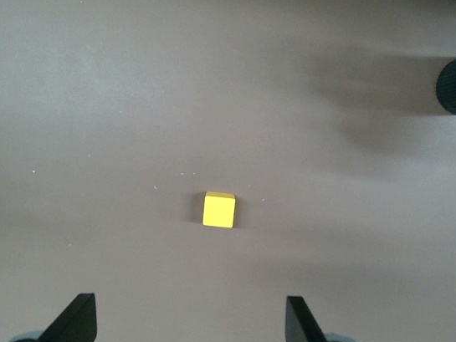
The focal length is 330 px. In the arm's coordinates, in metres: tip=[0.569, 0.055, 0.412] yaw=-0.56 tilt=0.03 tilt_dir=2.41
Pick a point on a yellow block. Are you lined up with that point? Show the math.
Yellow block: at (218, 211)
Spot straight below the gripper: (212, 197)
Gap right in the picture ≈ 0.010 m
Gap up in the picture ≈ -0.023 m
Picture right, in the arm's axes = (cos(yaw), sin(yaw)) = (cos(-0.56), sin(-0.56)) = (0.847, -0.531)
Picture up, in the arm's axes = (-sin(yaw), cos(yaw)) = (0.531, 0.847)
Move = gap right * picture right + gap up * picture up = 0.010 * (0.847, -0.531) + (-0.023) * (0.531, 0.847) = (-0.004, -0.025) m
New position = tip + move = (0.569, 0.055) + (-0.004, -0.025) = (0.565, 0.030) m
Distance to move = sqrt((-0.004)^2 + (-0.025)^2) = 0.025 m
Lined up (within 0.02 m)? 0.025 >= 0.02, so no
